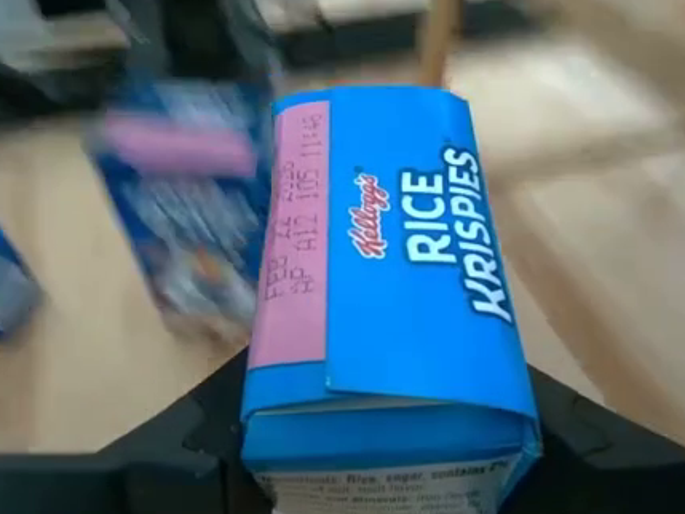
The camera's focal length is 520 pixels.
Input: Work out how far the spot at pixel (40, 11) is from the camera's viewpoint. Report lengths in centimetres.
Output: The spot at pixel (40, 11) appears at a camera distance of 49.0cm.
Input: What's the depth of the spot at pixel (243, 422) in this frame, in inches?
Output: The spot at pixel (243, 422) sits 2.6in from the camera.
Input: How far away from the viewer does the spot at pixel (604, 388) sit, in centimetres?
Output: Seen from the camera, the spot at pixel (604, 388) lies at a depth of 24.7cm.
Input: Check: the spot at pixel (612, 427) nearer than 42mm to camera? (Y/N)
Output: N
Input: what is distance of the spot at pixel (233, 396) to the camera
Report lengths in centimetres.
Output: The distance from the camera to the spot at pixel (233, 396) is 7.2cm.
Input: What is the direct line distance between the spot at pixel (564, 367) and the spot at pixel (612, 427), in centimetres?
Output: The spot at pixel (564, 367) and the spot at pixel (612, 427) sit about 20.5cm from each other.
